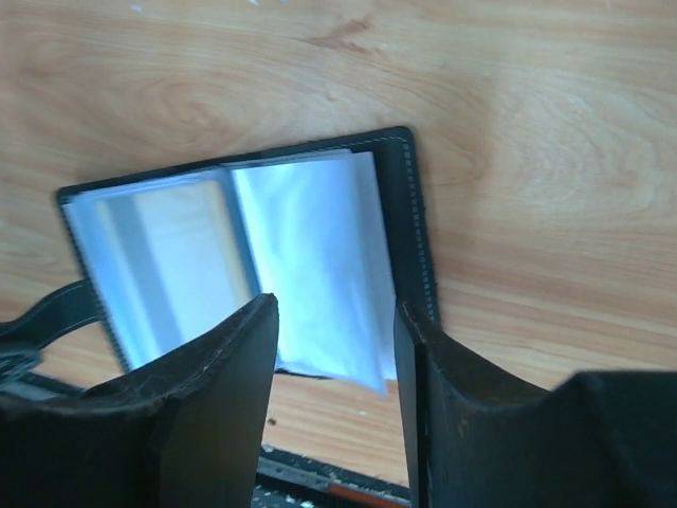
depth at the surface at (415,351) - 10.2 centimetres.
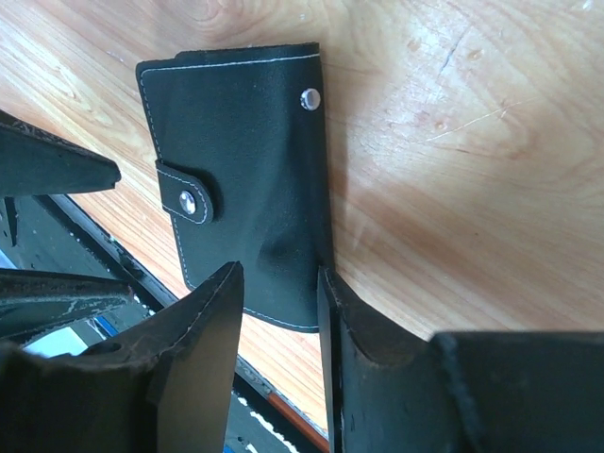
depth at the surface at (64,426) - 4.2 centimetres.
